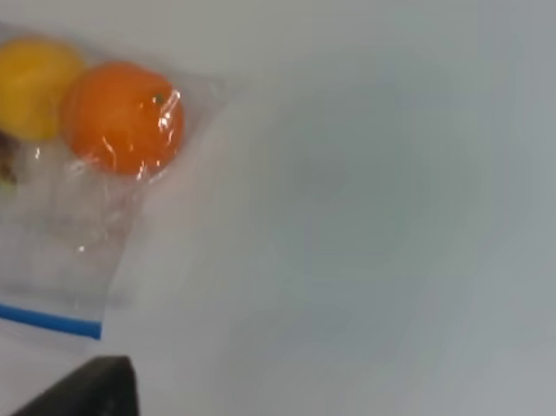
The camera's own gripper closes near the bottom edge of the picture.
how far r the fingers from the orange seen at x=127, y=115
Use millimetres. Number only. 429
